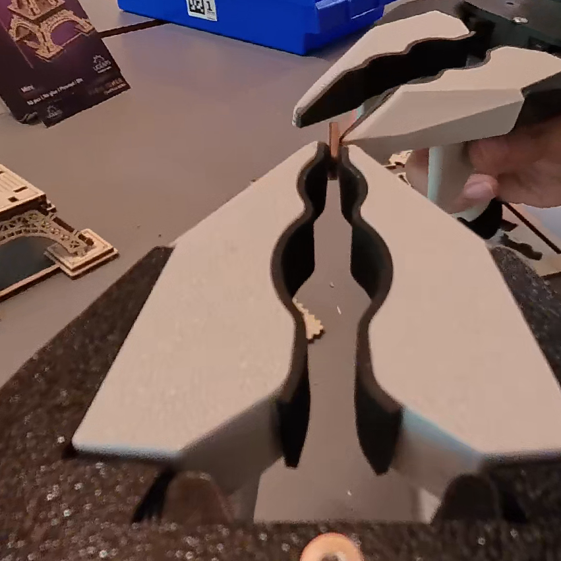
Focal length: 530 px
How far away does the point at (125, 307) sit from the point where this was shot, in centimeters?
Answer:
approximately 8.8 centimeters
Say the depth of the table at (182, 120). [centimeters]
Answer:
approximately 39.7 centimeters
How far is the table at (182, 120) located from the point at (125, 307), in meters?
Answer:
approximately 0.337 meters
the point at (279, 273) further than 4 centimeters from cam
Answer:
yes
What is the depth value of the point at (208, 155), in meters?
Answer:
approximately 0.359 meters
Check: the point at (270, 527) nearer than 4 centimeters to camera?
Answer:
no
